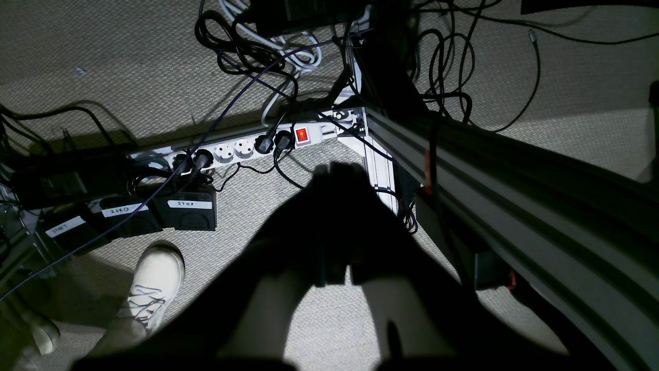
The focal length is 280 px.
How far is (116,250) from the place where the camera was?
0.749 metres

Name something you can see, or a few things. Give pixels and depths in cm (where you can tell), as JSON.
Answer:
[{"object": "white power strip", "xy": [241, 149], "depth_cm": 63.7}, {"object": "white shoe", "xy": [154, 280], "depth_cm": 73.0}, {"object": "aluminium frame beam", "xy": [515, 206]}]

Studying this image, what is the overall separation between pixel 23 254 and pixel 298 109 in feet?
2.373

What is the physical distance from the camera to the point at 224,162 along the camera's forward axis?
63.7cm

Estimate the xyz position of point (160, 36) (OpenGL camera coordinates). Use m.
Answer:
(-0.358, 0.311, -0.569)

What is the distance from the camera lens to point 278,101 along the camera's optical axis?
2.157ft

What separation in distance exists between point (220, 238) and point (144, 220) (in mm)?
192

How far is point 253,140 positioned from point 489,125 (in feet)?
2.128

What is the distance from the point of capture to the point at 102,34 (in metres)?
0.555

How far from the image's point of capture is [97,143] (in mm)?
650

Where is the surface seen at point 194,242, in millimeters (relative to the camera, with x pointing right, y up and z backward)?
(-401, -156, -799)

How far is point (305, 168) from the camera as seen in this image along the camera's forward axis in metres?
0.736

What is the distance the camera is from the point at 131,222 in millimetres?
686

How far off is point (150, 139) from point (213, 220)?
0.796 ft

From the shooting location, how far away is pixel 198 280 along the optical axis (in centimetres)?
87.2
